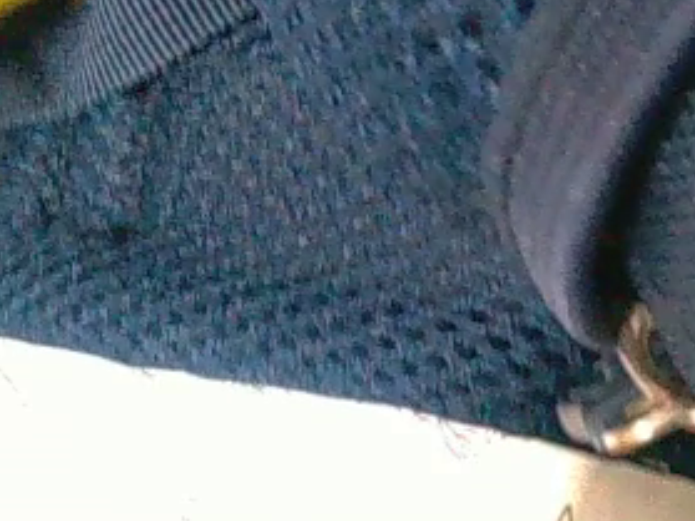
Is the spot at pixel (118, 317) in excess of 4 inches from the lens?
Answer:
yep
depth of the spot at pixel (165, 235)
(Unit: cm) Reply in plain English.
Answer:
The spot at pixel (165, 235) lies at roughly 13.1 centimeters from the camera.
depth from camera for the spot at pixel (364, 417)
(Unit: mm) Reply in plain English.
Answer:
Seen from the camera, the spot at pixel (364, 417) lies at a depth of 126 millimeters.
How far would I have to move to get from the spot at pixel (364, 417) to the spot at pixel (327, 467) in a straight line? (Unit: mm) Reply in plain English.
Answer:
In the real scene, the spot at pixel (364, 417) and the spot at pixel (327, 467) are separated by 8 millimeters, point to point.
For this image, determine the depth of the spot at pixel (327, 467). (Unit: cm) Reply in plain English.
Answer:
The spot at pixel (327, 467) is at a depth of 12.8 centimeters.
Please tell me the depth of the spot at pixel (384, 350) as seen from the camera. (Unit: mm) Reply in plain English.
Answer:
The spot at pixel (384, 350) is at a depth of 113 millimeters.
